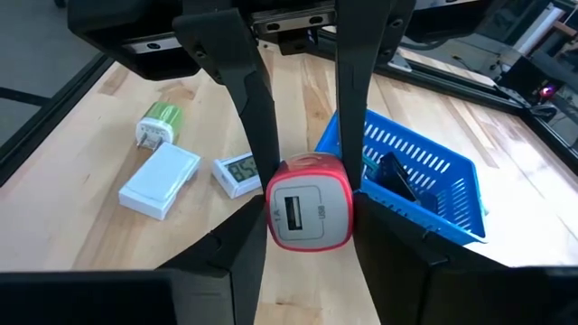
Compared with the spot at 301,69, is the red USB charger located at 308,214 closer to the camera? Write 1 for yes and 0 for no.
1
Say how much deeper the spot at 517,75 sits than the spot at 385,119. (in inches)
My estimate is 102.2 inches.
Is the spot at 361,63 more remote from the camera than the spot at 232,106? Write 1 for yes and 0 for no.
0
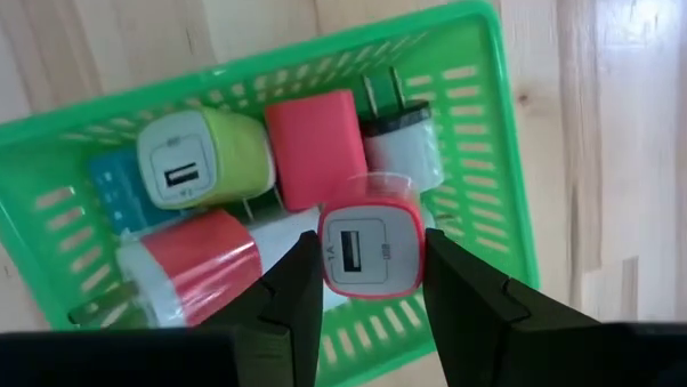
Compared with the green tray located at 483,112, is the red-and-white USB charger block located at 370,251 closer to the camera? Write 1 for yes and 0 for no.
1
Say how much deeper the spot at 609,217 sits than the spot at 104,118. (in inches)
My estimate is 5.1 inches.
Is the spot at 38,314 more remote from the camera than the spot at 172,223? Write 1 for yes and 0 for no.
1
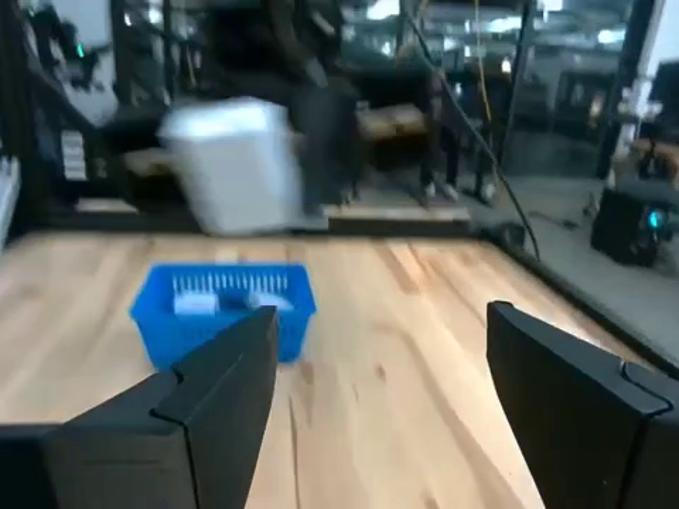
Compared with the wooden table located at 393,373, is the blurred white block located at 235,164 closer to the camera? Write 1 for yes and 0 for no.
1
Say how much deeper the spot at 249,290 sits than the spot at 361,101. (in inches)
My estimate is 9.6 inches.
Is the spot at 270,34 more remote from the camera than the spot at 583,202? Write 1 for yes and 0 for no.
0
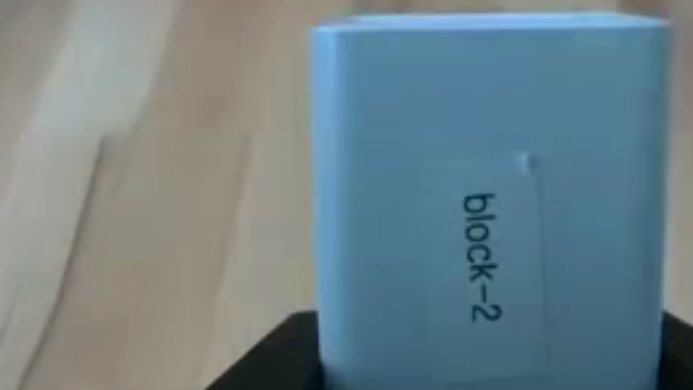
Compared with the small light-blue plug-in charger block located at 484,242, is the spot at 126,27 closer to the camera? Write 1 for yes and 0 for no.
0
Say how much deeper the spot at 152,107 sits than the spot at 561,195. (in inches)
My estimate is 9.7 inches.
